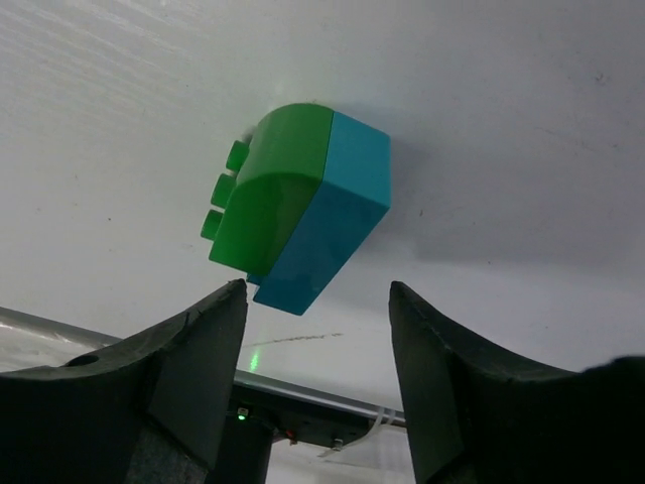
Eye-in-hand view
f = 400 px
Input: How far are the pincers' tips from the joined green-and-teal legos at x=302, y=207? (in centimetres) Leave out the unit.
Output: 5.5
